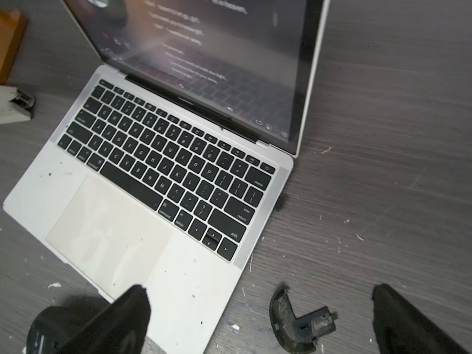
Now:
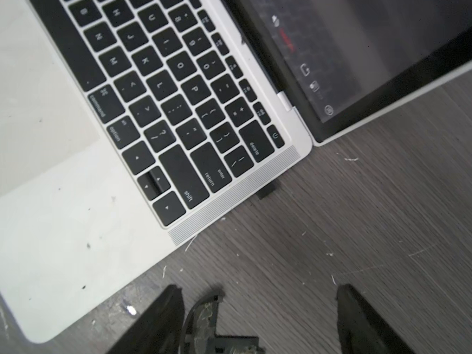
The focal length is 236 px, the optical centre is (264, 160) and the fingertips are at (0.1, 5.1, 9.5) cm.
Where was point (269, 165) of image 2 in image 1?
[272, 188]
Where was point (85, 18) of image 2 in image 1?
[140, 173]
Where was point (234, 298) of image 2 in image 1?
[296, 287]
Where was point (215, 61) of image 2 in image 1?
[212, 149]
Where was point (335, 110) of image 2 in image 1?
[288, 130]
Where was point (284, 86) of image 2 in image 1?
[257, 136]
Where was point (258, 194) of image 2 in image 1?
[275, 209]
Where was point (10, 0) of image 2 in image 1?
[105, 188]
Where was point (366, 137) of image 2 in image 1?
[328, 130]
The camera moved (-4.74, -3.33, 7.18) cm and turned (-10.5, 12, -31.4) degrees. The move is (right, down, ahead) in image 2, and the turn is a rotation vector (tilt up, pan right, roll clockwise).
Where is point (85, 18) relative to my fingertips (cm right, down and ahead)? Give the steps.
In image 1: (140, 173)
Lens distortion: small, but non-square pixels can throw off triangulation
Depth by eye: about 16.3 cm
Right of the camera: about -12.3 cm
Down from the camera: about -9.2 cm
Offset = (right, down, depth) - fingertips = (-12.3, -9.2, 16.3) - (0.1, 5.1, 9.5) = (-12.4, -14.3, 6.8) cm
Between the fingers? no
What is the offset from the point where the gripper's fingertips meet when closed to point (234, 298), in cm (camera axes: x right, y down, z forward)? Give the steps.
In image 1: (296, 287)
Lens distortion: small
Corrected for the turn = (296, 287) rotated by (10.5, -12, 31.4) degrees = (192, 225)
Parallax in y = 225 - 298 = -73 px
Pixels from centre = 225 - 160 = 65 px
Depth = (focal length * move down - pixels from centre * move ahead) / parallax = (236 * (-3.33) - 65 * 7.18) / (-73) = (-785.88 - 466.7) / (-73) = -1252.58 / (-73) = 17.2 cm
Right of the camera: about -2.1 cm
Down from the camera: about 9.4 cm
Offset = (right, down, depth) - fingertips = (-2.1, 9.4, 17.2) - (0.1, 5.1, 9.5) = (-2.2, 4.3, 7.7) cm
Between the fingers? no
